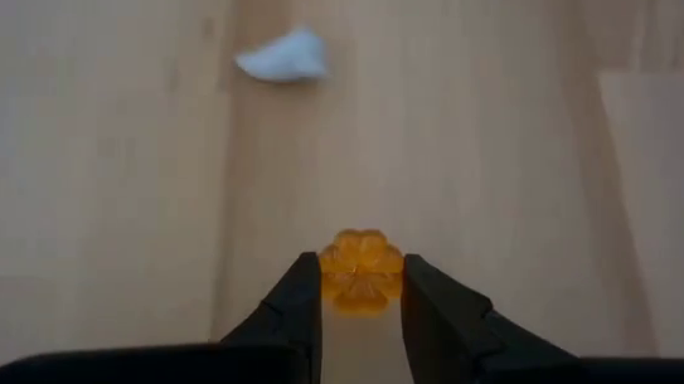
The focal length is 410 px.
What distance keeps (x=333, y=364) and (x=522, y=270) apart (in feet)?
0.222

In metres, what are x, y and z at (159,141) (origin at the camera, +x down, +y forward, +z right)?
(-0.017, 0.140, -0.063)

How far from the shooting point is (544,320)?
12.7cm

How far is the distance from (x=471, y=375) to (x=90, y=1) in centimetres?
18.1

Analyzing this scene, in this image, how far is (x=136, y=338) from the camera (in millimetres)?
119

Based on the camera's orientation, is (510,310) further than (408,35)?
No

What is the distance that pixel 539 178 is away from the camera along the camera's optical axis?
5.61 inches

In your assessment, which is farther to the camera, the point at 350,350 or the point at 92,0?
the point at 92,0

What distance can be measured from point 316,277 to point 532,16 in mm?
143

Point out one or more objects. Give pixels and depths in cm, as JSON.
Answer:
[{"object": "white trinket", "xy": [282, 58], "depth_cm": 14.6}, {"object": "tiny orange pumpkin trinket", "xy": [360, 271], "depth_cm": 10.5}]

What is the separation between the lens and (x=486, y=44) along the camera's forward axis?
16.0 centimetres

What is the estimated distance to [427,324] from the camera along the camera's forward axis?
85 mm

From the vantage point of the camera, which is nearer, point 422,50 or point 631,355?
point 631,355

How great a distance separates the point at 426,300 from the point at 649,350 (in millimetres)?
93

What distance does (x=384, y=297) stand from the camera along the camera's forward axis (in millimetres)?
107

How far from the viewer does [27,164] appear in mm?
135

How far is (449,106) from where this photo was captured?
0.150 metres

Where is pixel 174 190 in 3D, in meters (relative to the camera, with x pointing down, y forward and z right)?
(0.000, 0.135, -0.055)
